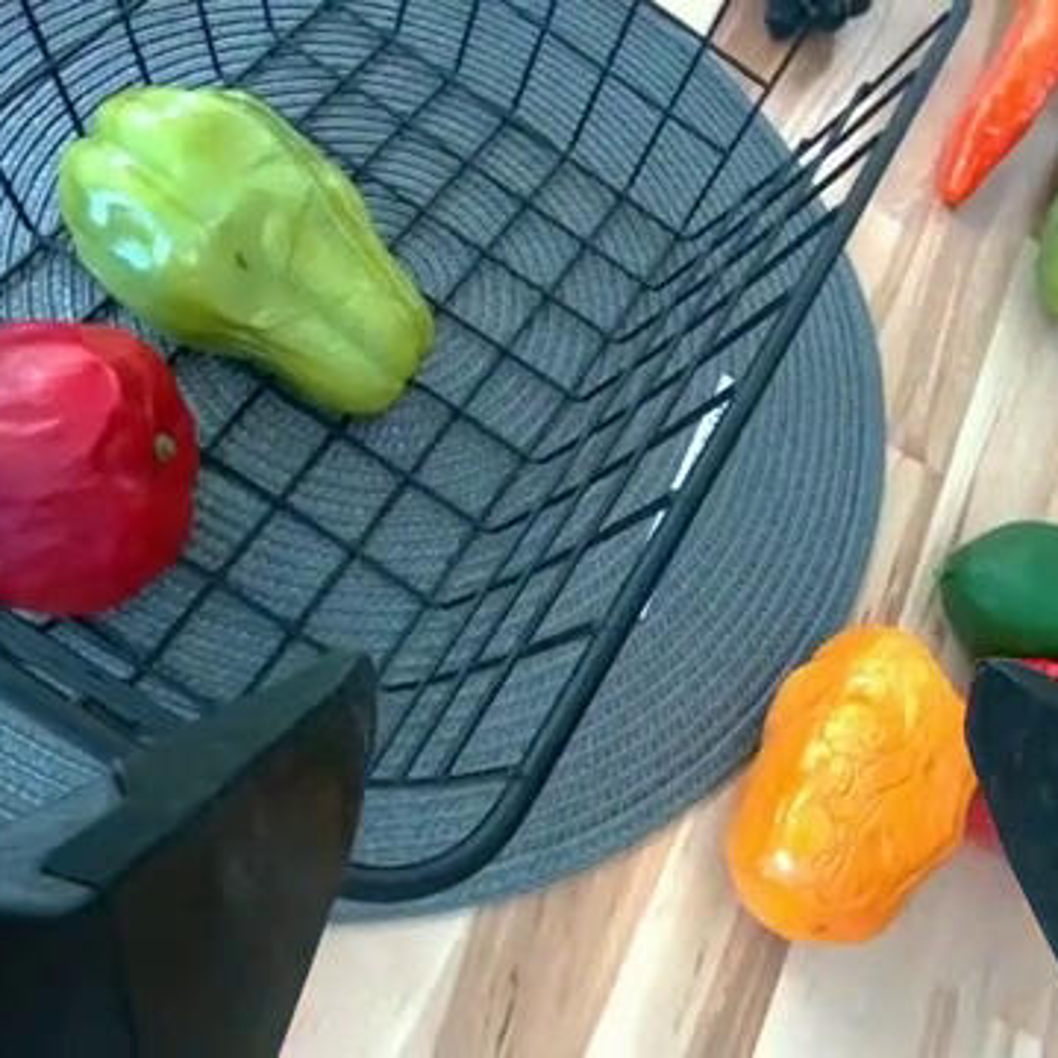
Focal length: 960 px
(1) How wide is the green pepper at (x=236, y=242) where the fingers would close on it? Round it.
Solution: 6 centimeters
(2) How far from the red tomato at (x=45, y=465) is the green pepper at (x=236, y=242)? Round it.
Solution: 7 centimeters
